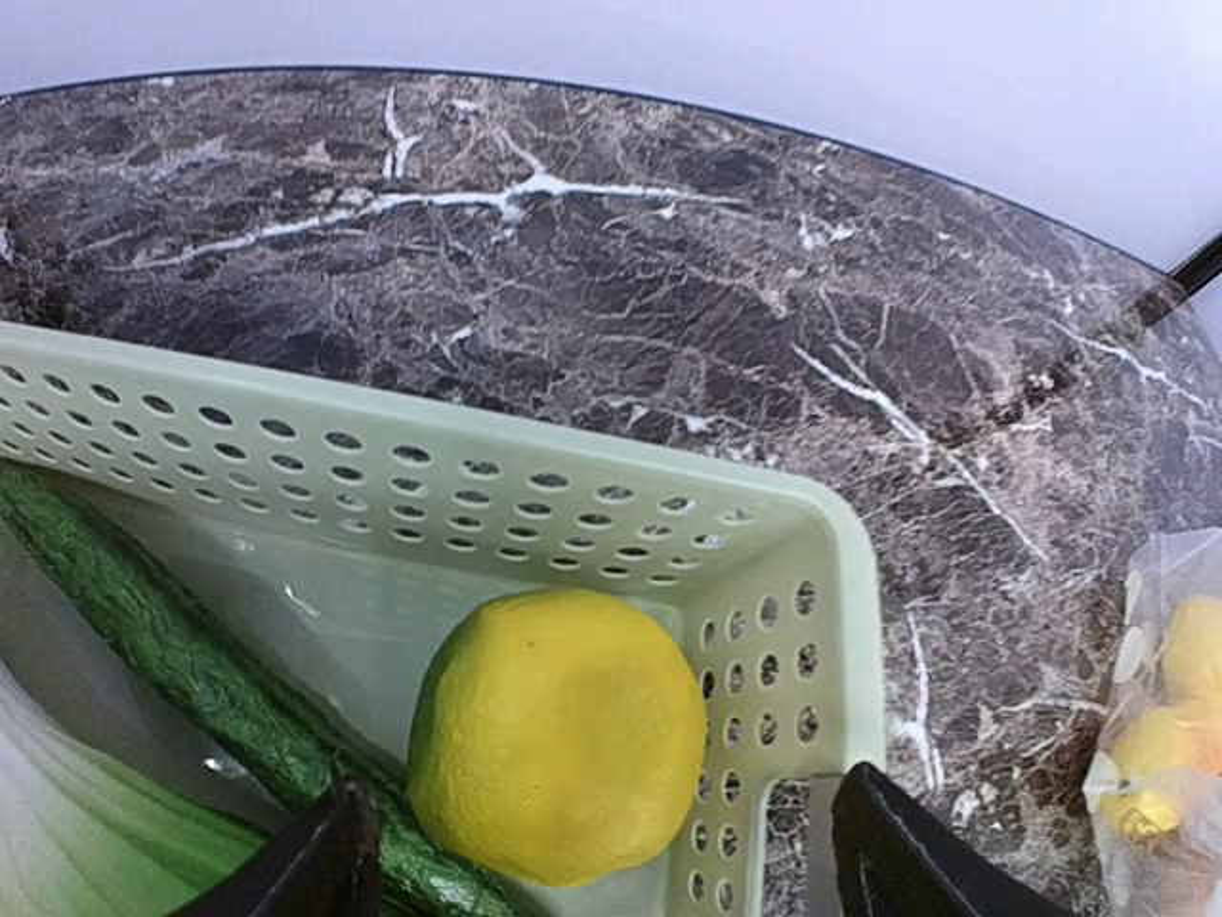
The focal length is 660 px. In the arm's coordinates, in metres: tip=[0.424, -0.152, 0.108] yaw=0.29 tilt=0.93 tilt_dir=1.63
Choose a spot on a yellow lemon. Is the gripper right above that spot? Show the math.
Yellow lemon: pixel (558, 734)
Spot straight below the gripper: (556, 798)
Error right in the picture ≈ 0.000 m
Error up in the picture ≈ 0.015 m
Picture right, in the arm's axes = (cos(yaw), sin(yaw)) = (cos(0.29), sin(0.29)) = (0.958, 0.286)
Picture up, in the arm's axes = (-sin(yaw), cos(yaw)) = (-0.286, 0.958)
Move = error right × picture right + error up × picture up = 0.000 × (0.958, 0.286) + 0.015 × (-0.286, 0.958) = (-0.004, 0.014) m
Goal = tip + move = (0.424, -0.152) + (-0.004, 0.014) = (0.420, -0.138) m
Length of the move = √((-0.004)² + 0.014²) = 0.015 m
Lined up (within 0.02 m)? 0.015 < 0.02, so yes
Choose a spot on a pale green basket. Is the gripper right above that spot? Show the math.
Pale green basket: pixel (384, 480)
Spot straight below the gripper: (556, 798)
Error right in the picture ≈ -0.041 m
Error up in the picture ≈ 0.069 m
Picture right, in the arm's axes = (cos(yaw), sin(yaw)) = (cos(0.29), sin(0.29)) = (0.958, 0.286)
Picture up, in the arm's axes = (-sin(yaw), cos(yaw)) = (-0.286, 0.958)
Move = error right × picture right + error up × picture up = -0.041 × (0.958, 0.286) + 0.069 × (-0.286, 0.958) = (-0.059, 0.054) m
Goal = tip + move = (0.424, -0.152) + (-0.059, 0.054) = (0.365, -0.098) m
Length of the move = √((-0.059)² + 0.054²) = 0.080 m
Lined up (within 0.02 m)? 0.080 ≥ 0.02, so no
